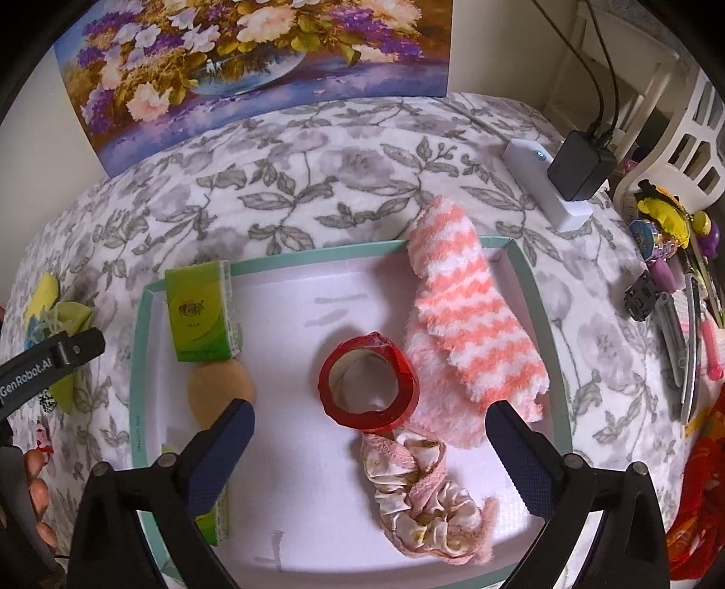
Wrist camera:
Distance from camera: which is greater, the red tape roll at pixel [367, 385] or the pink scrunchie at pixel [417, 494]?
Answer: Probably the red tape roll.
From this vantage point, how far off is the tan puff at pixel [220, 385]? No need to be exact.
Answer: Estimated at 0.16m.
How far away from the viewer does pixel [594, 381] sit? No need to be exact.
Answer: 0.17m from the camera.
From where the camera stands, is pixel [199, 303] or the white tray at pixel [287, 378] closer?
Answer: Pixel [199, 303] is closest.
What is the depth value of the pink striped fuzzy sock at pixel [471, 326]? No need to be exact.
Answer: 0.15m.
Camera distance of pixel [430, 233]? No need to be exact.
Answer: That's 0.16m.
